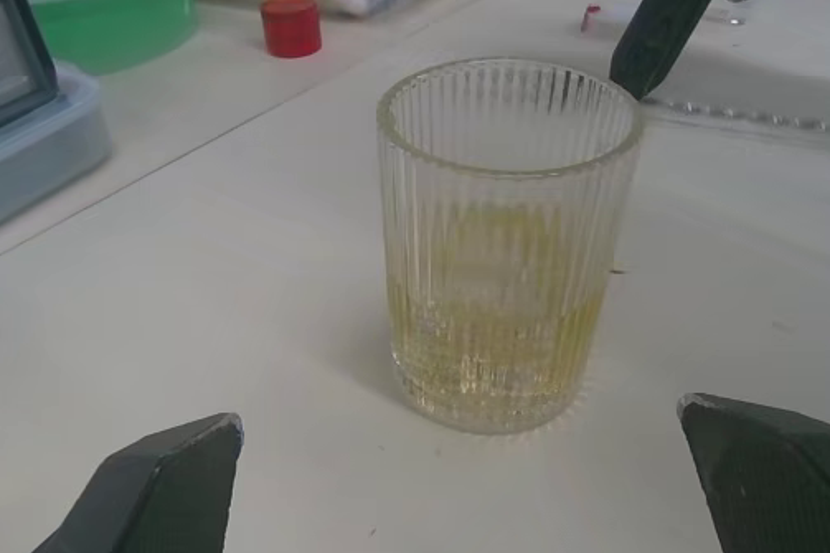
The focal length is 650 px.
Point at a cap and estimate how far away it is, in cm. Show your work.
Location: (291, 27)
Opposite edges: (265, 29), (319, 21)
Size in the image = √((319 - 265)² + (29 - 21)²) = 55 px
Physical size ≈ 3.5 cm
Distance from the camera = focal length × physical size / size in the image = 650 × 3.5 / 55 = 41.4 cm
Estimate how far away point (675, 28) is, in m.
0.318
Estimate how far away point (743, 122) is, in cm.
33.4
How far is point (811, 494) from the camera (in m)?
0.070
